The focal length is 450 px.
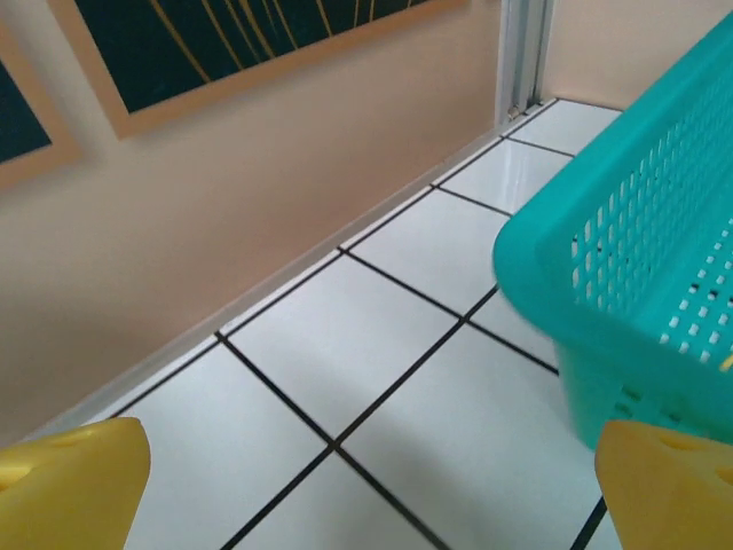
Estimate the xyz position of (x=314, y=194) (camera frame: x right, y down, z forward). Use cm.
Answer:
(-4.0, -6.7, 36.3)

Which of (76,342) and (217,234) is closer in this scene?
(76,342)

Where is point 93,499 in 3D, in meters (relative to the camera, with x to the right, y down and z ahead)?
(-0.046, 0.038, 0.077)

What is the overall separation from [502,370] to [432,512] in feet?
0.257

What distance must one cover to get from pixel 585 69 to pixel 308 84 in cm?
31.1

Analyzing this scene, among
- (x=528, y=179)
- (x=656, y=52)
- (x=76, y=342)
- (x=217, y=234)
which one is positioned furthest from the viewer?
(x=656, y=52)

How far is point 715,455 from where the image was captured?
7.4 cm

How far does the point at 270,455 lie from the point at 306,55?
26.3 centimetres

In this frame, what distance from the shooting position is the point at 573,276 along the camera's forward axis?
0.162 meters

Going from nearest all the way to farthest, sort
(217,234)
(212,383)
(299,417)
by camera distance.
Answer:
(299,417), (212,383), (217,234)

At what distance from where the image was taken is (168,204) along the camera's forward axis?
0.288m

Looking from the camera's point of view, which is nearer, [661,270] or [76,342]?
[661,270]

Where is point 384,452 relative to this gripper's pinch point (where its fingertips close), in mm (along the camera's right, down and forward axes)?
(8, 44, 110)

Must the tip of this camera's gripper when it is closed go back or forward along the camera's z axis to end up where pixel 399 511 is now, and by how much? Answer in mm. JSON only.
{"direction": "forward", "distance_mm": 90}

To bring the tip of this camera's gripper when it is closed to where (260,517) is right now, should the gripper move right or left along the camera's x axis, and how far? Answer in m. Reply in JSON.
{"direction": "left", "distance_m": 0.045}

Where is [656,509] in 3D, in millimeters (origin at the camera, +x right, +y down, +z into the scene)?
(50, 40, 77)

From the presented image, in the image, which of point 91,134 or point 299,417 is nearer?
point 299,417

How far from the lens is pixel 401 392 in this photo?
8.89 inches

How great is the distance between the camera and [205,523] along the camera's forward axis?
0.190m

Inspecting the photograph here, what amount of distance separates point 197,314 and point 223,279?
0.031m

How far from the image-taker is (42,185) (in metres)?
0.238

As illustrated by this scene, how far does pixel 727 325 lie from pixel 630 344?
169 mm

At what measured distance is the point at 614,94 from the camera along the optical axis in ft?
1.494

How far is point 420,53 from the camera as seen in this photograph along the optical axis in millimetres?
394

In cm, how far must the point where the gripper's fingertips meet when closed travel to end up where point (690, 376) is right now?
7.1

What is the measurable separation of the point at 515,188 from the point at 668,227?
0.130 meters

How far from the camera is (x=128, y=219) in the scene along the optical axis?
0.274 metres
